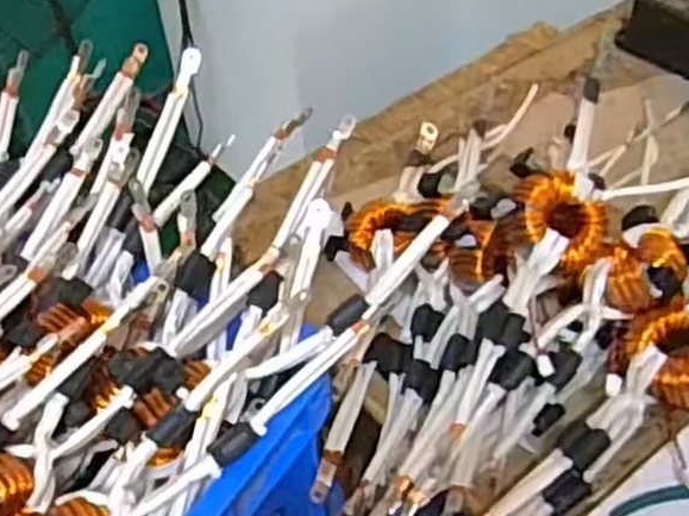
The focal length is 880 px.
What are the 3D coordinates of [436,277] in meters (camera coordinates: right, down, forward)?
(0.080, 0.017, 0.773)

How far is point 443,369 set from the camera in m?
0.694

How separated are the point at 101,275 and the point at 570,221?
1.251 feet

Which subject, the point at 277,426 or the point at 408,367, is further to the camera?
the point at 408,367

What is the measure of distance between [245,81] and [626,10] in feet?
2.673

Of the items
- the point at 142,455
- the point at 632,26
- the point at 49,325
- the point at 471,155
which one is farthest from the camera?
the point at 632,26

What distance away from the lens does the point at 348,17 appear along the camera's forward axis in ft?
5.087

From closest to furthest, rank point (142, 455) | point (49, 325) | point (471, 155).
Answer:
point (142, 455) < point (49, 325) < point (471, 155)

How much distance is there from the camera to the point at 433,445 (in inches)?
24.40

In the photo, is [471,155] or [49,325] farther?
[471,155]

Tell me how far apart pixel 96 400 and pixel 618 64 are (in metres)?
0.747

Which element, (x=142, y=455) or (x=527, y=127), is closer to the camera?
(x=142, y=455)

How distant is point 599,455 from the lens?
64.7cm

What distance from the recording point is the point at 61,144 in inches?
29.50

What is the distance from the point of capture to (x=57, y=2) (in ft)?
6.312

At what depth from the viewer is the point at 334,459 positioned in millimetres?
683

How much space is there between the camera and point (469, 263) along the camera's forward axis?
74.8 centimetres

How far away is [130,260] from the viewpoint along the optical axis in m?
0.703

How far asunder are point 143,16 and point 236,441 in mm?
1666

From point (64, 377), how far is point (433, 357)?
29.4 cm

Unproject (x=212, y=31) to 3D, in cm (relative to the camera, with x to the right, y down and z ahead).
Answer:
(-25.8, -44.2, 171.1)

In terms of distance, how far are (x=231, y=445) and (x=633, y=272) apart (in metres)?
0.332

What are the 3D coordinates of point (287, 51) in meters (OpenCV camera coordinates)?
(-0.105, -0.376, 1.603)
